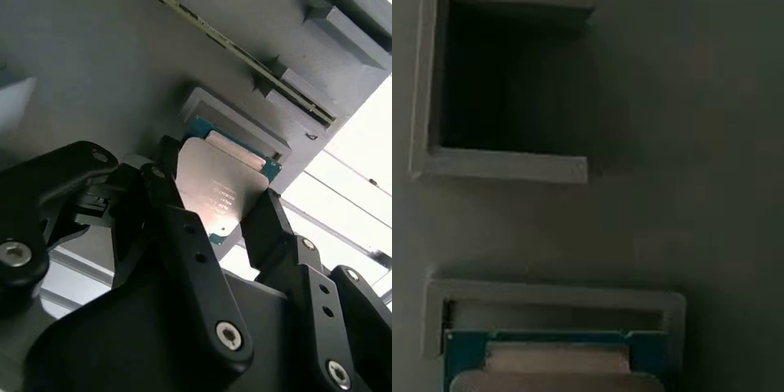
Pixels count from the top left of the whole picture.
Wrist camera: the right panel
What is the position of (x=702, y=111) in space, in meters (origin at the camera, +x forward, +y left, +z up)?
(0.178, -0.026, 0.020)

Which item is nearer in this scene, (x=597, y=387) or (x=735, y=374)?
(x=597, y=387)

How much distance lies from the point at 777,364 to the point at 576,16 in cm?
9.4

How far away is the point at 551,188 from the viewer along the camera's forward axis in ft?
0.574

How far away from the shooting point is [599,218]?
0.177 metres

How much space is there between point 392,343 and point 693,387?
0.071m

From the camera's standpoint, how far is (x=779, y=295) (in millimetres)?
184

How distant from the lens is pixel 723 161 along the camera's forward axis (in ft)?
0.590

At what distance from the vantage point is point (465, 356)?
149 millimetres

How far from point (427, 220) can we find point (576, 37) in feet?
0.178

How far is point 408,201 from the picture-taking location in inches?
6.72

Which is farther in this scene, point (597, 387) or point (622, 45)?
point (622, 45)

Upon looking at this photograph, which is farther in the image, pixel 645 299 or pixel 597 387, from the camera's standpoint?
pixel 645 299

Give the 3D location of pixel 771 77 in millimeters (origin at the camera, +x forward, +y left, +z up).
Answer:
(180, -42, 28)

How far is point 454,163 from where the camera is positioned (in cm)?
13.4

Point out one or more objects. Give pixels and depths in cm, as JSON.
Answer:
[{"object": "grey fixture plate", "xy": [760, 238], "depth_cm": 18.2}]

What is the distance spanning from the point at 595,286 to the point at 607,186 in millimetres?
23

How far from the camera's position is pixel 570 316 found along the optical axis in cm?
17.0
